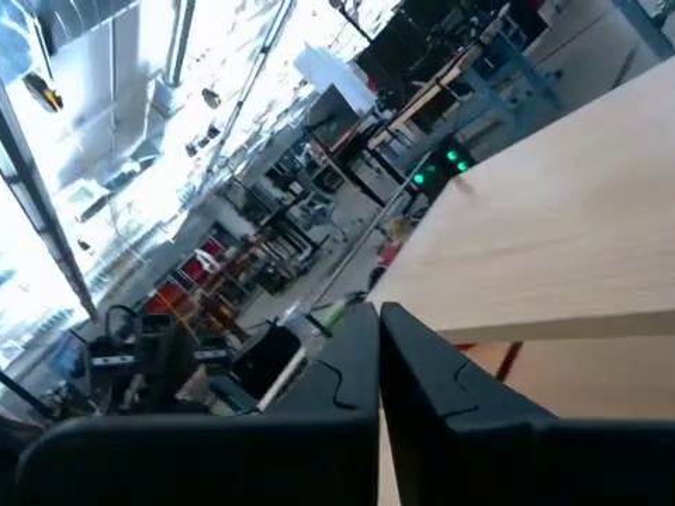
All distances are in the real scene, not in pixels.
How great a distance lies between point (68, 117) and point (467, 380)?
402.5cm

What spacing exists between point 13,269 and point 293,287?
2428mm

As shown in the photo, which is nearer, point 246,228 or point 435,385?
point 435,385

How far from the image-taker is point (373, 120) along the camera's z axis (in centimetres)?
385.3

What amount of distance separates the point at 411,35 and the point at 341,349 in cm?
408.2

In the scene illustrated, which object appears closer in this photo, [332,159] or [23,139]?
[23,139]

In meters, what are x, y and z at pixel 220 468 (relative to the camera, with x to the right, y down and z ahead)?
(-0.009, 0.017, 0.036)

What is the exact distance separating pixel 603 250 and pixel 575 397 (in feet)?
0.654

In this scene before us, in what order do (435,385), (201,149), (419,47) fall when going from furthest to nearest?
(201,149), (419,47), (435,385)

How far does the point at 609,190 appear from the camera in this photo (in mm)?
215

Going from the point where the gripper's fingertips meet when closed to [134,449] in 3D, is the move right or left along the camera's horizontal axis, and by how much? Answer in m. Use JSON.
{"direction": "left", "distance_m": 0.025}

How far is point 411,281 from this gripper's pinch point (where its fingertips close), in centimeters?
22.6

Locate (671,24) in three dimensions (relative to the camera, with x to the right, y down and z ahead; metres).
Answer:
(1.980, -1.354, 2.699)

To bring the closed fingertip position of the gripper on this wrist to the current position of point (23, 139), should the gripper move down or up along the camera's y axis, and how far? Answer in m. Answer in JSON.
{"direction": "up", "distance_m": 0.618}

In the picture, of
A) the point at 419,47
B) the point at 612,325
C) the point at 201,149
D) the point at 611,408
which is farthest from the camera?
the point at 201,149

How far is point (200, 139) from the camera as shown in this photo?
14.691ft

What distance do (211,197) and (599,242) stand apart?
15.003ft

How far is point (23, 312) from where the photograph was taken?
12.324 ft

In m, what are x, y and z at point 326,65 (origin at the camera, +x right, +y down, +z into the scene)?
(-0.103, -1.797, 4.352)

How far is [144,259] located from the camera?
171.58 inches

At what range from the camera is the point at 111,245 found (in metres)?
4.282

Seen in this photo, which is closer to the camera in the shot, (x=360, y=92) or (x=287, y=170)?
(x=360, y=92)

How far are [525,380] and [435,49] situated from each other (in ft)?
11.671

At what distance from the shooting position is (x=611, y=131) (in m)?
0.260

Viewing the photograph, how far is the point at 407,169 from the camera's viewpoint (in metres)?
3.859

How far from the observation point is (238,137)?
180.34 inches

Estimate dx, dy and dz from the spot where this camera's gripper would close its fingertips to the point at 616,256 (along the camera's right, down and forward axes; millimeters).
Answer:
(99, -17, 67)
